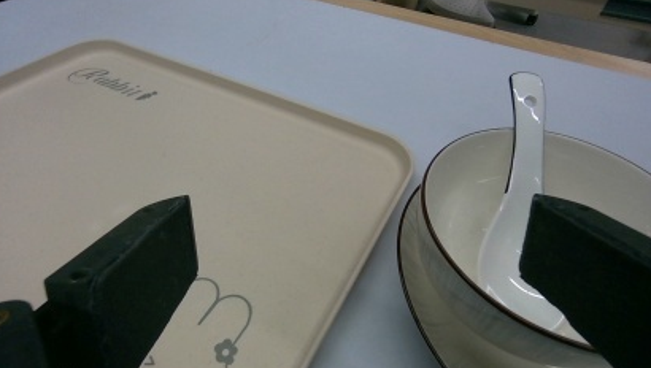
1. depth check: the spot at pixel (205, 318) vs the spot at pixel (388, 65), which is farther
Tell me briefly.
The spot at pixel (388, 65), by depth.
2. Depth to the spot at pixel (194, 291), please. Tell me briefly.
0.191 metres from the camera.
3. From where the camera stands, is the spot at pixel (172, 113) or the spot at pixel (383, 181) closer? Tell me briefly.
Closer: the spot at pixel (383, 181)
